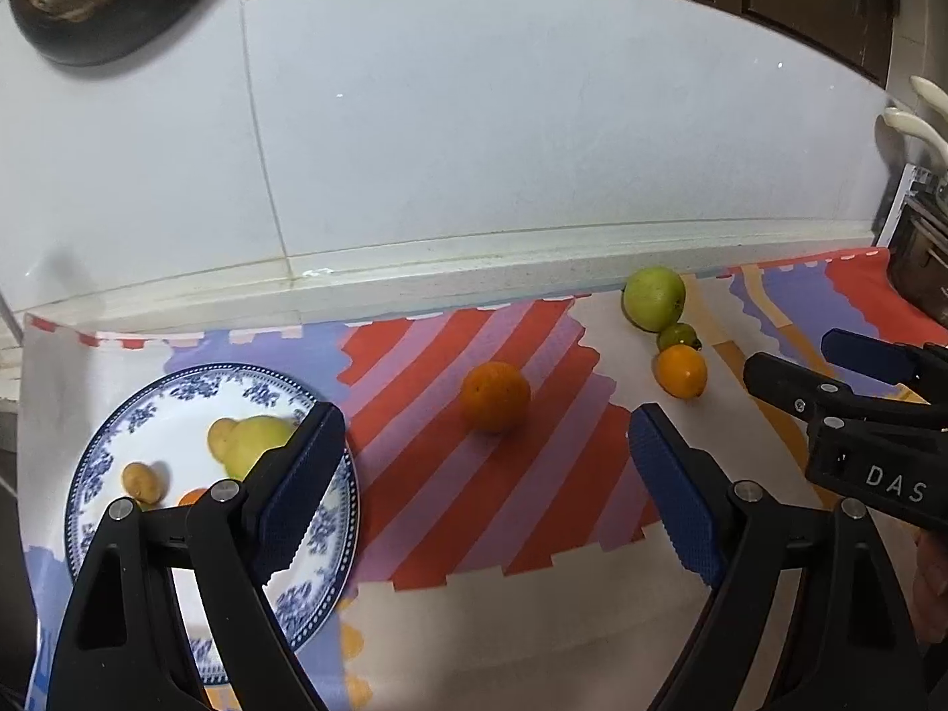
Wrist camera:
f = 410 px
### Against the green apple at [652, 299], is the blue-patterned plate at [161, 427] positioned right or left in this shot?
left

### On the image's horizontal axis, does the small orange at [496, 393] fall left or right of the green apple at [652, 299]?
left

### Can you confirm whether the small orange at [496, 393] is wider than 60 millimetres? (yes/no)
no

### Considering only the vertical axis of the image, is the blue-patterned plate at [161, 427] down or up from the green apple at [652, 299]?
down

